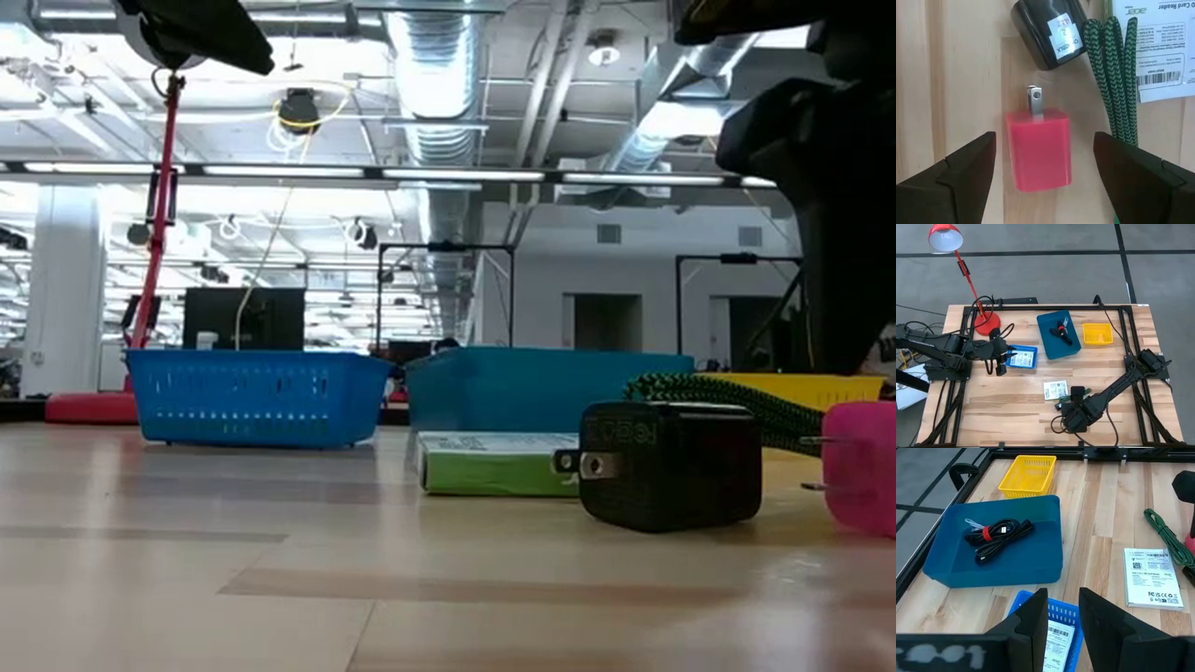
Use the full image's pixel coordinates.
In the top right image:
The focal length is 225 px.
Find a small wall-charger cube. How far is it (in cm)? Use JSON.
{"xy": [1039, 150], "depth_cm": 11.9}
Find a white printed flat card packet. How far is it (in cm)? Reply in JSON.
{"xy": [1171, 34], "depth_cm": 13.7}
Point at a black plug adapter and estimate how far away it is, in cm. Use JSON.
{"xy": [1049, 20], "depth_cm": 11.0}
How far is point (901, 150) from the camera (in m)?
0.141
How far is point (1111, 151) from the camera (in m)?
0.089
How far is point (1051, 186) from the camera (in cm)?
12.1
